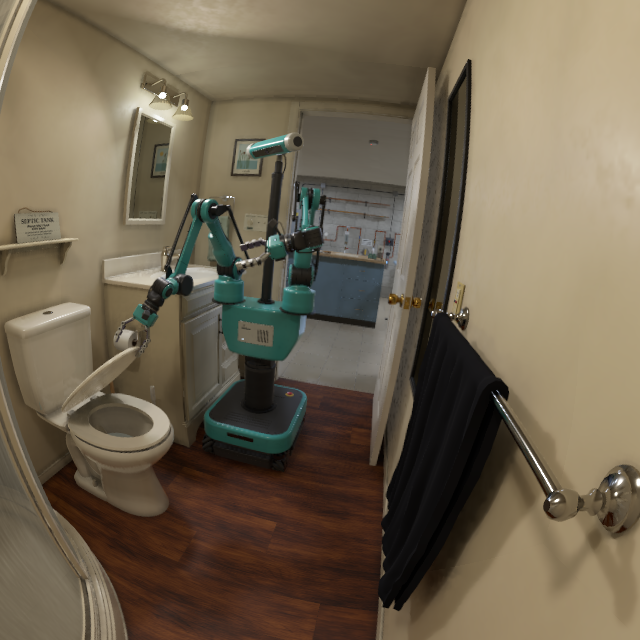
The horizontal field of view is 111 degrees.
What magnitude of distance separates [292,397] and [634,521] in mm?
1807

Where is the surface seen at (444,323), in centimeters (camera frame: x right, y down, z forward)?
(26.0, 0.7, 65.8)

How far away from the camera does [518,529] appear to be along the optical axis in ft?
1.045

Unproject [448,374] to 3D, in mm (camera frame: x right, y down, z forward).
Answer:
(231, 98, 559)

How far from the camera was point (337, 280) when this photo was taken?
4221 mm

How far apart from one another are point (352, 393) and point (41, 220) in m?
2.300

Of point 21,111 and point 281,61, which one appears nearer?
point 21,111

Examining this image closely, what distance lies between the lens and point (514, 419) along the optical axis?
11.66 inches

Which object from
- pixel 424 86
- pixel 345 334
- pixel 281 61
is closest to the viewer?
pixel 424 86

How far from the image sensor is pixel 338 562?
3.465ft

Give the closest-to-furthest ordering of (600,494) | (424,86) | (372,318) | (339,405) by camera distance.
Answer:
(600,494)
(424,86)
(339,405)
(372,318)

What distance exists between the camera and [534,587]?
0.231m

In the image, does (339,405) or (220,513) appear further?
(339,405)

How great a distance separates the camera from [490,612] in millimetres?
286

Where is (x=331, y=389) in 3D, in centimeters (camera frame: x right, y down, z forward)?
(9.0, 54.3, 254.4)

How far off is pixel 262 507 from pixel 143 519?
21.28 inches

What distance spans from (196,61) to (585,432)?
220.5 cm

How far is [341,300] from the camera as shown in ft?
14.019

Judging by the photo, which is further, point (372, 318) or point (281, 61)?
point (372, 318)

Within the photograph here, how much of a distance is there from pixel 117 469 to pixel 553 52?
1.636 meters

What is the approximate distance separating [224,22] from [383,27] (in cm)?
71.4

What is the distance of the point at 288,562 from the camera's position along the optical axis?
3.396ft

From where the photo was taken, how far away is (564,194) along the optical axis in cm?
34.1
